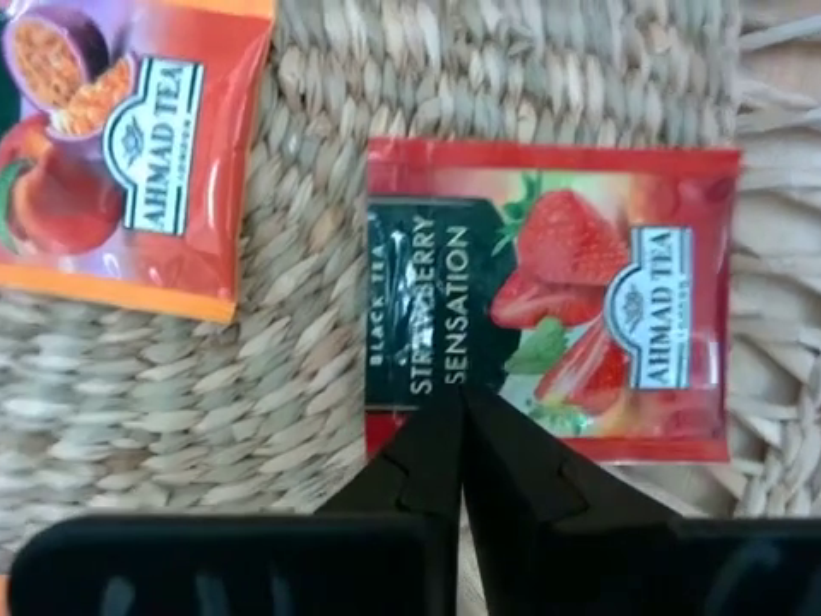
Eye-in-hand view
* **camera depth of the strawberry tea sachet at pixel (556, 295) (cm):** 11
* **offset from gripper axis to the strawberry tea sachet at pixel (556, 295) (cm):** right by 2 / up by 2
